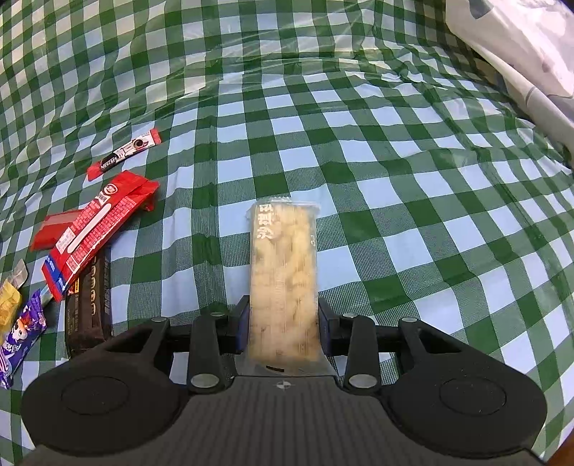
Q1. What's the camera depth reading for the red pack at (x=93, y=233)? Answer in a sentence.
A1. The red pack at (x=93, y=233) lies at roughly 0.189 m from the camera.

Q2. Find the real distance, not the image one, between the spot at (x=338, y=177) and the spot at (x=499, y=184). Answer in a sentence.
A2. The spot at (x=338, y=177) and the spot at (x=499, y=184) are 0.183 m apart.

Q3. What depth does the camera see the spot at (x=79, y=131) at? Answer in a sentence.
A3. The estimated depth of the spot at (x=79, y=131) from the camera is 0.314 m.

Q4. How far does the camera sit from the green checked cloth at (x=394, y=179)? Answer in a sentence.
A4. From where the picture was taken, the green checked cloth at (x=394, y=179) is about 0.226 m away.

